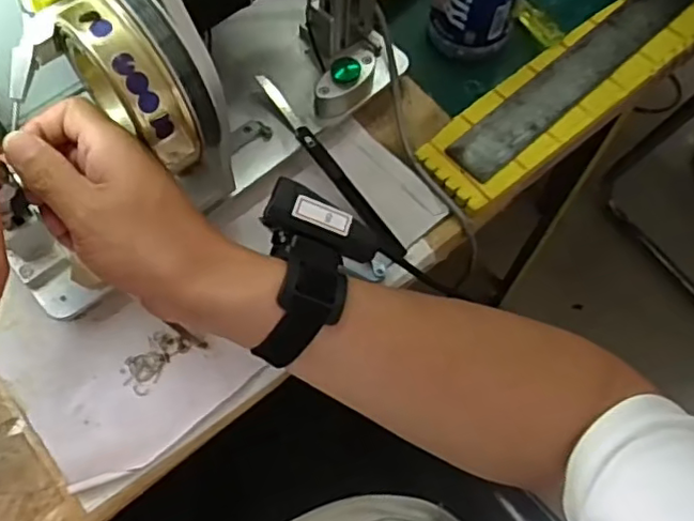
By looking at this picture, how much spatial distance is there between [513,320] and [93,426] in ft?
0.91

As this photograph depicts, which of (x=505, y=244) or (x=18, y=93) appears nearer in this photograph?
(x=18, y=93)

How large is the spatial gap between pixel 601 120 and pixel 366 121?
190 millimetres

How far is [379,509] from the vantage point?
20.88 inches

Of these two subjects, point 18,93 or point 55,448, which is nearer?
point 18,93

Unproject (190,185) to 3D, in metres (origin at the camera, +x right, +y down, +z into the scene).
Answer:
(-0.114, -0.055, 0.462)

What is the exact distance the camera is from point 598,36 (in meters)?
0.56

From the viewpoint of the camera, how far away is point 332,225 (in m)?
0.38

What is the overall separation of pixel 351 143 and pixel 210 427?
244mm

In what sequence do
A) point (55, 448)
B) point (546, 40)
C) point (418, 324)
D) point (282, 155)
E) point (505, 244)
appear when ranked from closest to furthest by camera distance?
1. point (418, 324)
2. point (55, 448)
3. point (282, 155)
4. point (546, 40)
5. point (505, 244)

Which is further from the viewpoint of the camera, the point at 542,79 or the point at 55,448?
the point at 542,79

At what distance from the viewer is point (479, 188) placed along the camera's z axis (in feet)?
1.64

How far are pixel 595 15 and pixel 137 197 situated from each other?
44.8 cm

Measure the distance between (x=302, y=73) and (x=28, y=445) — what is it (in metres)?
0.35

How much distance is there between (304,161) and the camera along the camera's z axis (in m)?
0.51

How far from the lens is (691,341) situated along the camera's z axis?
1.15 meters

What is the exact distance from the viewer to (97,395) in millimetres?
431

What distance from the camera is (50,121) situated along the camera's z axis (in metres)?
0.35

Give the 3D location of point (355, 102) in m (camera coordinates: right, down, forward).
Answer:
(0.006, -0.127, 0.517)

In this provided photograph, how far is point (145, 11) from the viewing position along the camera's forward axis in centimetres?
31.6

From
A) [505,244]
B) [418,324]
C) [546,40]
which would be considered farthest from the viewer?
[505,244]

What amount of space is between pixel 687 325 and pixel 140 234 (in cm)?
105.9

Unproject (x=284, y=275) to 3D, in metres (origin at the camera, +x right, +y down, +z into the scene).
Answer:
(-0.034, 0.008, 0.344)
